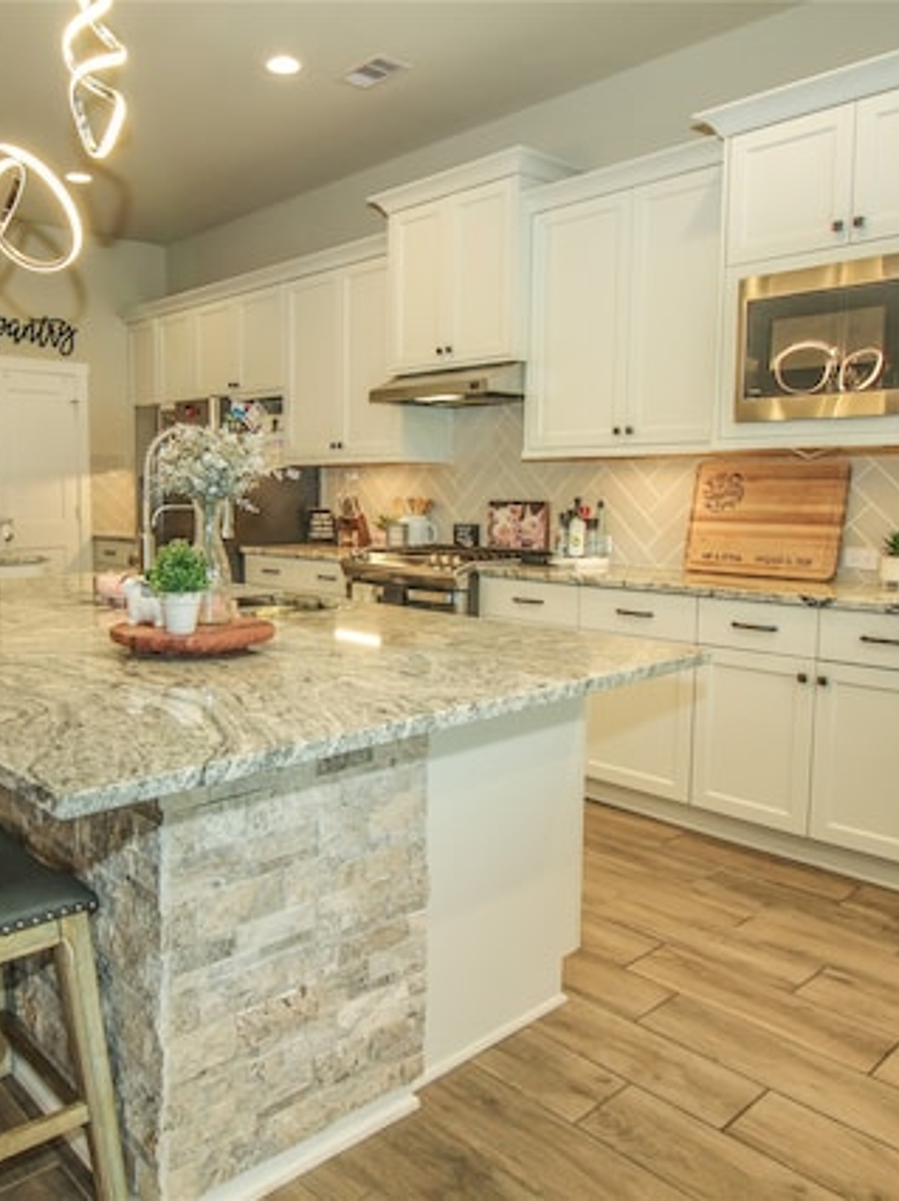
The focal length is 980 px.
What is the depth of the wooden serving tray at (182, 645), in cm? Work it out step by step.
Endpoints: (111, 641), (275, 634)
Physical span ≈ 34.6 cm
Span in the image = √((275 - 111)² + (641 - 634)²) = 164 px
Depth = focal length · physical span / span in the image = 980 · 34.6 / 164 = 206.8 cm
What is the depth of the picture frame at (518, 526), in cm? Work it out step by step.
Endpoints: (485, 526), (550, 526)
Physical span ≈ 31.5 cm
Span in the image = 550 - 485 = 65 px
Depth = focal length · physical span / span in the image = 980 · 31.5 / 65 = 474.9 cm
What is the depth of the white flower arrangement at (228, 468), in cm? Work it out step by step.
Endpoints: (155, 459), (285, 475)
Physical span ≈ 29.5 cm
Span in the image = √((285 - 155)² + (475 - 459)²) = 131 px
Depth = focal length · physical span / span in the image = 980 · 29.5 / 131 = 220.7 cm
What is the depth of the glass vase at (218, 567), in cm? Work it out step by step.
Endpoints: (213, 499), (218, 623)
Physical span ≈ 28.5 cm
Span in the image = √((218 - 213)² + (623 - 499)²) = 124 px
Depth = focal length · physical span / span in the image = 980 · 28.5 / 124 = 225.2 cm
